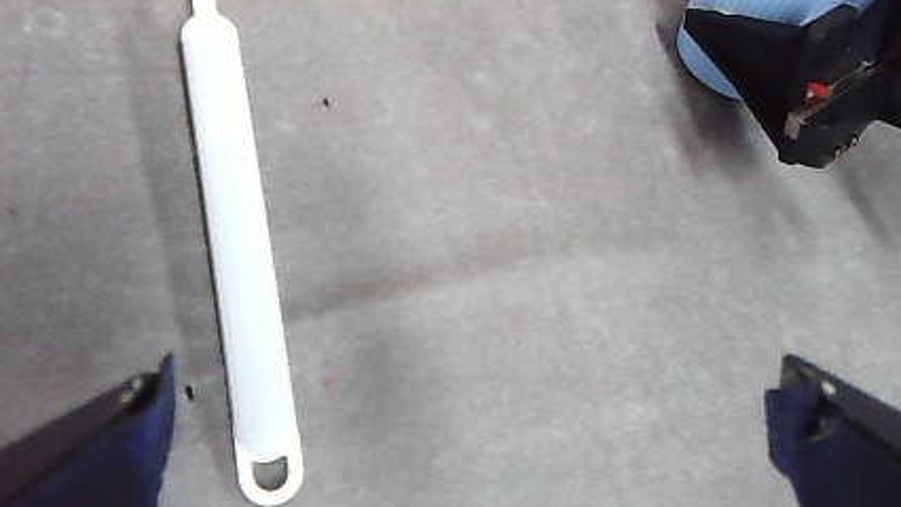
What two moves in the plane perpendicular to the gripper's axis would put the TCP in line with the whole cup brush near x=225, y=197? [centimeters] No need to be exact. 8 cm left; 4 cm down
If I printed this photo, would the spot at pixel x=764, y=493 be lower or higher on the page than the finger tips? lower
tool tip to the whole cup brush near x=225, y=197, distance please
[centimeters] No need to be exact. 20 cm
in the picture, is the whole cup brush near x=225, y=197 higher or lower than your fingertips higher
